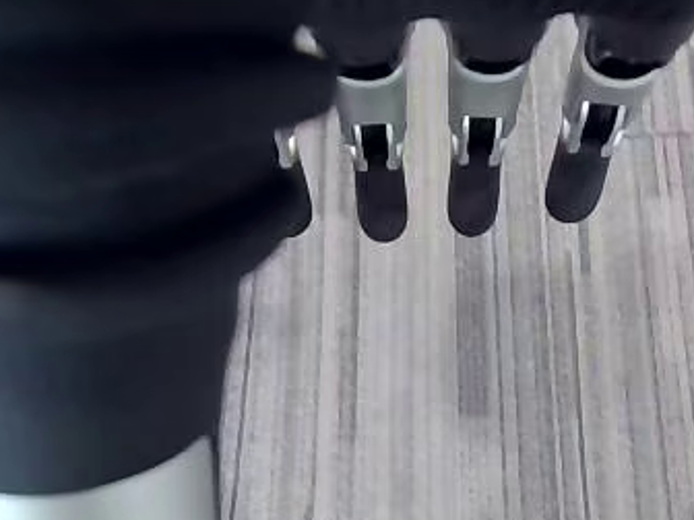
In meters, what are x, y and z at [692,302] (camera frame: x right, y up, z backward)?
(0.344, -0.041, -0.625)

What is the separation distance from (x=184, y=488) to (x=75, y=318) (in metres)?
0.038

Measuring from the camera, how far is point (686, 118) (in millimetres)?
708

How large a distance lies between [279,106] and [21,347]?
0.127 feet

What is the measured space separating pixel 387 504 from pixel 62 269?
0.571 meters

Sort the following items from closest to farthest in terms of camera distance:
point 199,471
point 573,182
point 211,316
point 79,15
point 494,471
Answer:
1. point 79,15
2. point 211,316
3. point 199,471
4. point 573,182
5. point 494,471

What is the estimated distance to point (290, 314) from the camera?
0.689 m

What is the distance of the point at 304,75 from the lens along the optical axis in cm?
7.6

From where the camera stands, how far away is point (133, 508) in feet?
0.305

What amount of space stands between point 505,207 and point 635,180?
5.47 inches

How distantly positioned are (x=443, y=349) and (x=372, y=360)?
7.2 centimetres

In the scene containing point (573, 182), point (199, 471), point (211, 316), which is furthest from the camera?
point (573, 182)

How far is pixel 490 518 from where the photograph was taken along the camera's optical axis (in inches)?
22.38

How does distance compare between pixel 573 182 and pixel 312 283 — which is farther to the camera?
pixel 312 283

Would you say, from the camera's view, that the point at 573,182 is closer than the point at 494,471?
Yes

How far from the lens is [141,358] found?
8.2 cm

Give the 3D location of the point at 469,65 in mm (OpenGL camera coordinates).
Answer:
(28, 44, -157)

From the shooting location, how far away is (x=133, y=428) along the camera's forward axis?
3.41 inches

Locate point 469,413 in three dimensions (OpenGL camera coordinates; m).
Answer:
(0.120, -0.149, -0.614)

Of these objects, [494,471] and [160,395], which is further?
[494,471]

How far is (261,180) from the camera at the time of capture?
0.079 metres

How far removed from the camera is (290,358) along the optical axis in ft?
2.191

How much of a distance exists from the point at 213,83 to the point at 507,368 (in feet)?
1.956
